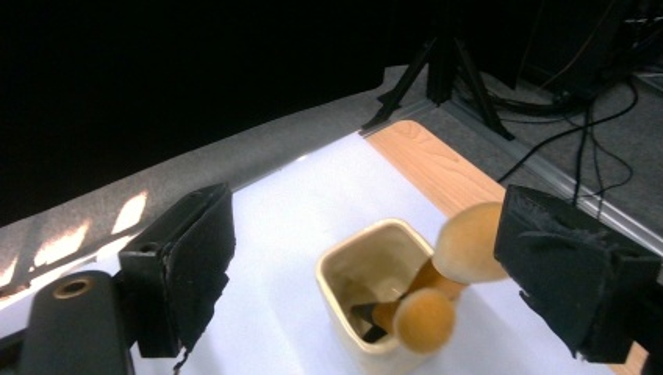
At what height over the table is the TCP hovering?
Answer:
about 23.7 centimeters
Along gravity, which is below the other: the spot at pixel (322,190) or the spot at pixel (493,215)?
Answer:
the spot at pixel (322,190)
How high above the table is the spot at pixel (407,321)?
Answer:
about 15.5 centimeters
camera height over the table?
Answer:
about 32.6 centimeters
